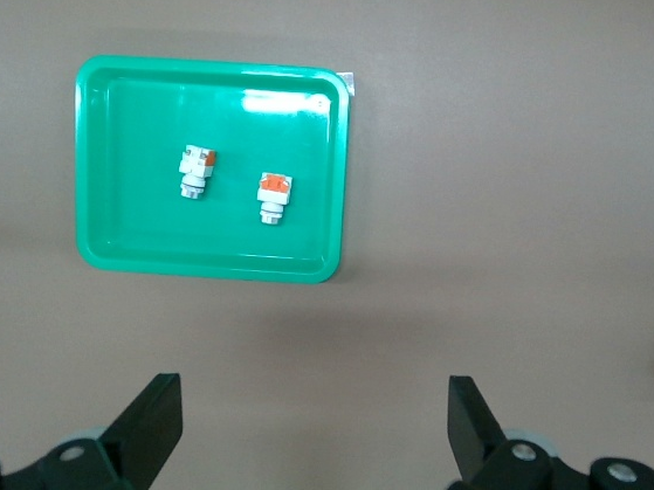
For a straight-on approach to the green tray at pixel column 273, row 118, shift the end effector 8.1 cm left and 14.6 cm up.
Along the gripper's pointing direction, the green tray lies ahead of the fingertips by 41.8 cm.
